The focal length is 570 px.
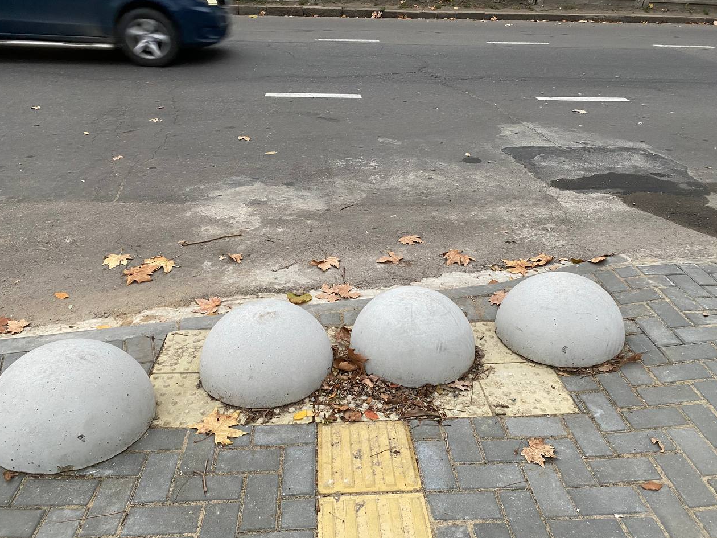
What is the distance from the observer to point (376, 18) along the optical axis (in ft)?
53.8

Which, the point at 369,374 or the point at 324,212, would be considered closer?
the point at 369,374

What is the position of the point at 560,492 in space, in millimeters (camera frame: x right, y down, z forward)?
(991, 1092, 2801)

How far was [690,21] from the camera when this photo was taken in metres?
17.6

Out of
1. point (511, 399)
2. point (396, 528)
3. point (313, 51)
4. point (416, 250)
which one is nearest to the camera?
point (396, 528)

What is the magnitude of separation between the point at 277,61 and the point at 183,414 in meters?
9.32

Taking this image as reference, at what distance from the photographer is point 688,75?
37.7ft

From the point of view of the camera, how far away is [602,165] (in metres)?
7.04

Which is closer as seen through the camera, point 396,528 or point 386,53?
point 396,528

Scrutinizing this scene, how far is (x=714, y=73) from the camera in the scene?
1177 cm

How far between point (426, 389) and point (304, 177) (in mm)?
3664

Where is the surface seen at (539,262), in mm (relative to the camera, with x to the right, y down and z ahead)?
(1561, -59, 4937)

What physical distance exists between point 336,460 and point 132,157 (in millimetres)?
5137

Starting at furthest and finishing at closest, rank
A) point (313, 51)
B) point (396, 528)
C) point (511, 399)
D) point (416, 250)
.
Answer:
1. point (313, 51)
2. point (416, 250)
3. point (511, 399)
4. point (396, 528)

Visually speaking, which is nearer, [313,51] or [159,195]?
[159,195]

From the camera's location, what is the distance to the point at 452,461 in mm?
2956

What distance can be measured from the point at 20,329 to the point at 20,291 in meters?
0.56

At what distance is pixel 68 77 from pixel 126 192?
4.98 meters

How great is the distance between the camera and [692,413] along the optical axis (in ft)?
10.8

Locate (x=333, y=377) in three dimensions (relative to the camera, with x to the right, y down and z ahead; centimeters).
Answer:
(-15, 66, 350)

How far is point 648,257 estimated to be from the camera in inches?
199

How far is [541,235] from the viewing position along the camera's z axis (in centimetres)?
543

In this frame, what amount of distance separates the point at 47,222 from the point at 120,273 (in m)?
1.28
